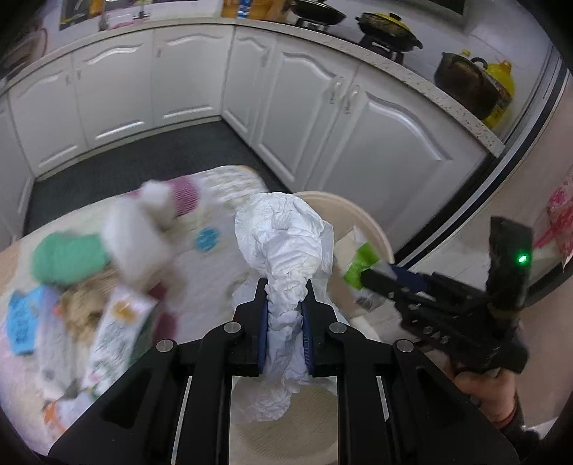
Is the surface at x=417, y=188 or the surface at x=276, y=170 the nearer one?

Looks like the surface at x=417, y=188.

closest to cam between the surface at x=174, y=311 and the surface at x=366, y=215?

The surface at x=174, y=311, it seems.

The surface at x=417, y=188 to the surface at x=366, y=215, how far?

Estimated: 22.6 cm.

